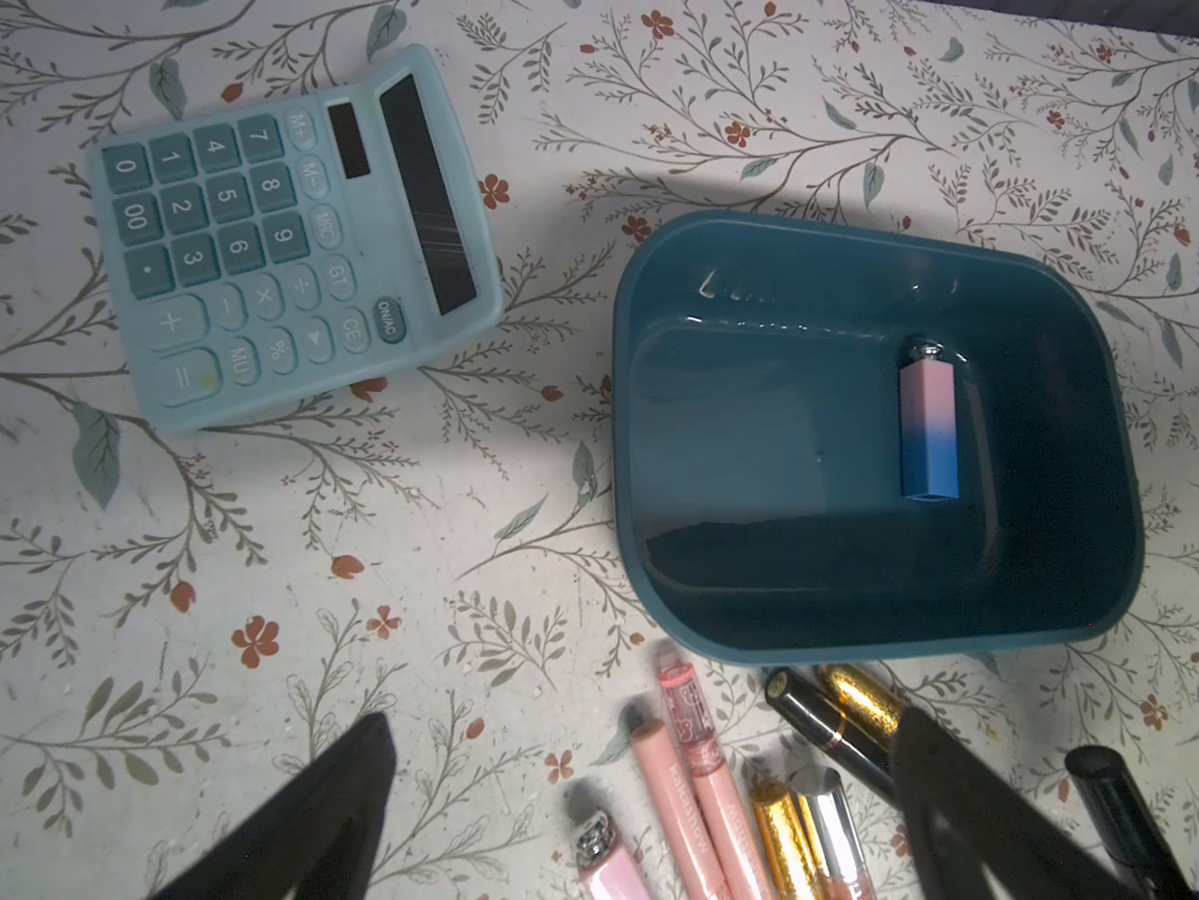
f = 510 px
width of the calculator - 148 mm.
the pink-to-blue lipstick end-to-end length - 82 mm.
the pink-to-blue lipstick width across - 27 mm.
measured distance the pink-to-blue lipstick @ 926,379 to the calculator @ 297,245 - 297 mm.
